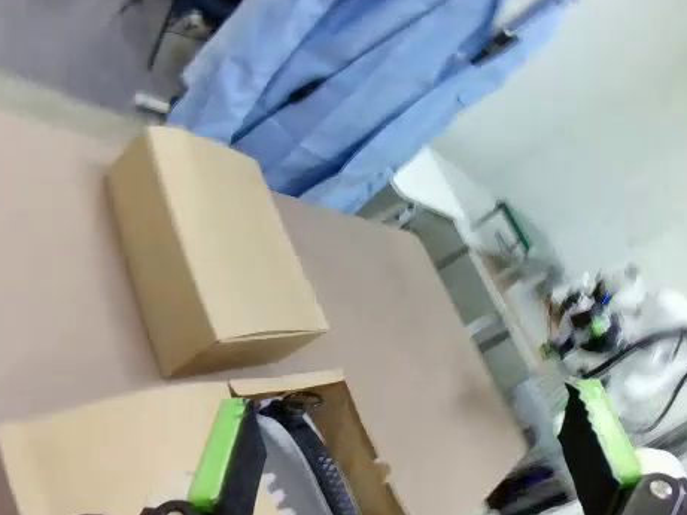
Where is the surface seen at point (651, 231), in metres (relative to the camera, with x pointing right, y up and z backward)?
(1.896, 0.167, -2.958)

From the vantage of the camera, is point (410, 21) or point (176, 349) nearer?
point (176, 349)

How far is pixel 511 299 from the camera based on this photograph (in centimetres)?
202.1

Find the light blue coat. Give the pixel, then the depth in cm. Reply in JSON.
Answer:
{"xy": [356, 34], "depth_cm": 73.8}

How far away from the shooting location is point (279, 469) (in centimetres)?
46.2

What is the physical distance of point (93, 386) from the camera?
42.3cm

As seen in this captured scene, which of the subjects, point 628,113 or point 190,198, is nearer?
point 190,198

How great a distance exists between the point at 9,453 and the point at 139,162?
0.321 metres

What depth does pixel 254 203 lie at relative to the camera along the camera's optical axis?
616 millimetres

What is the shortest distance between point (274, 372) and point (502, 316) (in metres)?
1.532

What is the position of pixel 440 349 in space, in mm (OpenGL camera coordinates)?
(191, -182, -1052)

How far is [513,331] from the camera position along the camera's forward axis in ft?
6.410

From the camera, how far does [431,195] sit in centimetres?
171.1

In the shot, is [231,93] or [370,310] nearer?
[231,93]

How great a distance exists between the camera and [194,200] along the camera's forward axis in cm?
52.4

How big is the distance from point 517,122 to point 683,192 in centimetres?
114.8

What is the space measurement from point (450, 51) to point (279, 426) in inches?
24.67

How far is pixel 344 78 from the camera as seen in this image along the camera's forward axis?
785 millimetres
